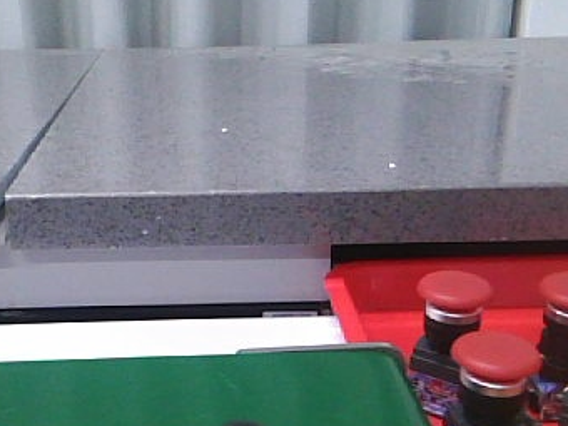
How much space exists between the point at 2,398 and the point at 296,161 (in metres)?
0.307

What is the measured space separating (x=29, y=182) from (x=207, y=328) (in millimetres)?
155

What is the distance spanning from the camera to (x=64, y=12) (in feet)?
3.752

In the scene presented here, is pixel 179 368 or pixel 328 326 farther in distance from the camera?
pixel 328 326

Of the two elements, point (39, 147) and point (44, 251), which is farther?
point (39, 147)

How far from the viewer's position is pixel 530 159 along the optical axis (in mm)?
603

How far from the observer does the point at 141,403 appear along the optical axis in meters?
0.345

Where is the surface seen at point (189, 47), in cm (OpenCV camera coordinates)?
(-13.1, -22.7, 114.3)

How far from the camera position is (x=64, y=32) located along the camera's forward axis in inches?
45.42

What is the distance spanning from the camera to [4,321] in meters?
0.552

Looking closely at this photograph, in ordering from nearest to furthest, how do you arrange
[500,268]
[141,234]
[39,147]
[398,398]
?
[398,398] < [141,234] < [500,268] < [39,147]

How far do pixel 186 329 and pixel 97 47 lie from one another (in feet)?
2.280

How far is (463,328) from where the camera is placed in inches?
17.22

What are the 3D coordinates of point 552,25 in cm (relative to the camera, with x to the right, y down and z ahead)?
(34.3, -24.0, 114.0)

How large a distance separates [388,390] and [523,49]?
76.9cm

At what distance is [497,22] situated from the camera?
3.767 feet

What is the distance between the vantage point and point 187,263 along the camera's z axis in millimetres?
552

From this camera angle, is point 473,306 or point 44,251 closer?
point 473,306

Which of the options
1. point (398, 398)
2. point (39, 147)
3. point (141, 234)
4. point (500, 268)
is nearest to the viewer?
point (398, 398)

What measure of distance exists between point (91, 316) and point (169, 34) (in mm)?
678

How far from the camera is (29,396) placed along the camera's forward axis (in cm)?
34.5

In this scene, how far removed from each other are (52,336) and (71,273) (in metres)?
0.045

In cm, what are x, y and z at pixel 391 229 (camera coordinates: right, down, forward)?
(7.0, 1.1, 54.8)
